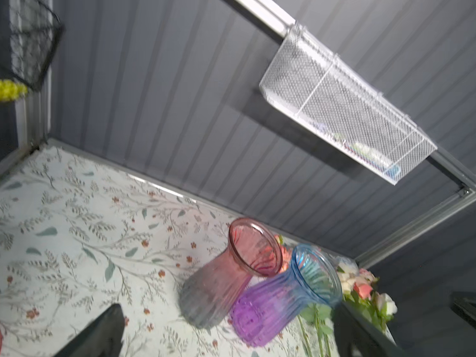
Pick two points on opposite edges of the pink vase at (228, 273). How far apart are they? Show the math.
True span ≈ 22.0 cm
Edges: (184, 317), (270, 232)
Span in pixels = sqrt((270 - 184)^2 + (317 - 232)^2) = 121 px
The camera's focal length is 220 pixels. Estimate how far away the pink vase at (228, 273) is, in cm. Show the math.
Depth = focal length * true span / span in pixels = 220 * 22.0 / 121 = 40.0 cm
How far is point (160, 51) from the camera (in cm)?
45.2
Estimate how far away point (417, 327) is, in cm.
70.5
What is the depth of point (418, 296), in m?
0.733
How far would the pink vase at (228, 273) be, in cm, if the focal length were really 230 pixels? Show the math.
Depth = focal length * true span / span in pixels = 230 * 22.0 / 121 = 41.8 cm
